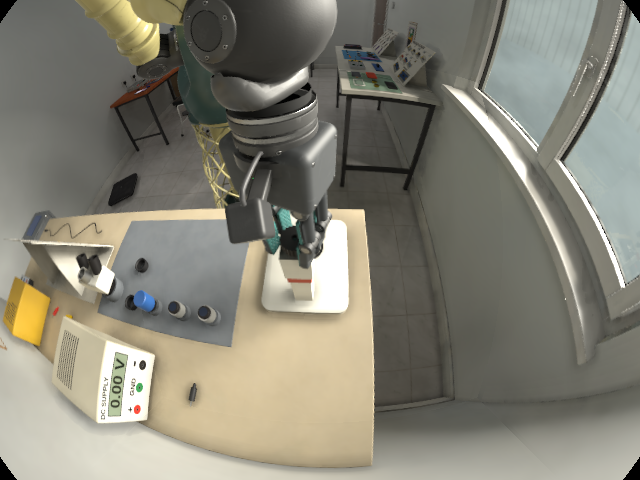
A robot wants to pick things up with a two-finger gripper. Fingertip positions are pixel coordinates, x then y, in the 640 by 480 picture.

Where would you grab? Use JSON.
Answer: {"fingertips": [[205, 328], [217, 306]]}

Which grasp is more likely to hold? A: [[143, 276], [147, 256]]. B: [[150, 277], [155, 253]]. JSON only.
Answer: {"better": "A", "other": "misses"}

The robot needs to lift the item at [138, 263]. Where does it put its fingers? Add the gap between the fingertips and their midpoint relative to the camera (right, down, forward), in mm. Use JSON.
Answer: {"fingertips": [[141, 278], [145, 255]], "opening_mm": 69, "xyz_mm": [-462, 70, 485]}

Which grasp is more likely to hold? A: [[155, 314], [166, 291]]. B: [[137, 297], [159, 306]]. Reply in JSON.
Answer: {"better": "B", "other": "misses"}

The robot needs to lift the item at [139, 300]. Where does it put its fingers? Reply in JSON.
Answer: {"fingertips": [[143, 314], [153, 292]]}

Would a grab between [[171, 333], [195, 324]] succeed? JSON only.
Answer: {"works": false, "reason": "misses"}

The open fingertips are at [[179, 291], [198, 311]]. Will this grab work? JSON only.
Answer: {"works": false, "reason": "slips"}

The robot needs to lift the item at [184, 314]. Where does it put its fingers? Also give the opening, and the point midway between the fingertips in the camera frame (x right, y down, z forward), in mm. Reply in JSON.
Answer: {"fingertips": [[176, 322], [186, 301]], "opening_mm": 52, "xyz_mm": [-292, 152, 416]}

